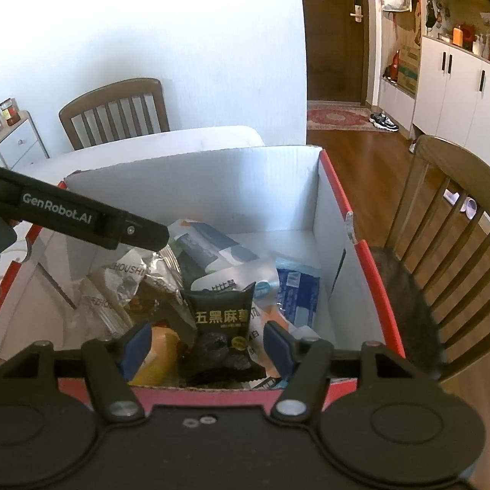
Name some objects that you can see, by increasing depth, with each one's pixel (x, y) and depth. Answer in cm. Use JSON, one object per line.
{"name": "black snack packet", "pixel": [219, 352], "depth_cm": 18.1}
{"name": "silver foil snack packet", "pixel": [158, 275], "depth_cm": 21.8}
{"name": "blue snack packet", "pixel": [297, 297], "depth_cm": 24.4}
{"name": "brown wooden chair", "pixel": [116, 111], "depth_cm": 107.0}
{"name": "white cabinet", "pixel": [399, 105], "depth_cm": 180.1}
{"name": "brown door", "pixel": [335, 41], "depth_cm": 185.2}
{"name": "black shoe", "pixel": [380, 120], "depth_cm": 196.0}
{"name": "red patterned rug", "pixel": [321, 116], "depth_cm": 217.0}

